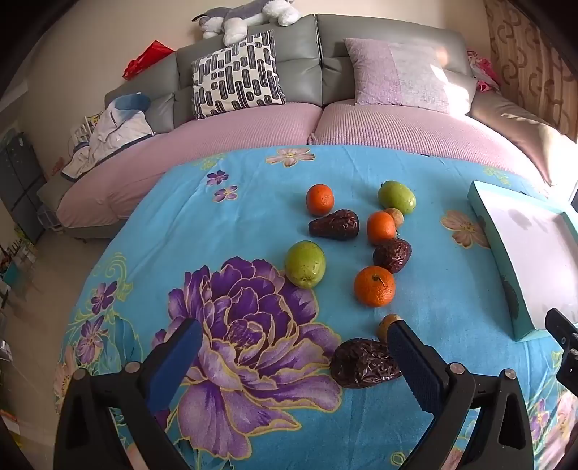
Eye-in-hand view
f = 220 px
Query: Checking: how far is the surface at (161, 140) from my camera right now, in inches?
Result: About 26.9 inches.
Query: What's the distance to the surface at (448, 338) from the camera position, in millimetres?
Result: About 149 millimetres.
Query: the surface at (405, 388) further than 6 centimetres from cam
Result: Yes.
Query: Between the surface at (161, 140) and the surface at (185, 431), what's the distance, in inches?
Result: About 36.7 inches.
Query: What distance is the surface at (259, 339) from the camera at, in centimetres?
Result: About 17.6 centimetres.
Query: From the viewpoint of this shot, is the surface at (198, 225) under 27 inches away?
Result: Yes.
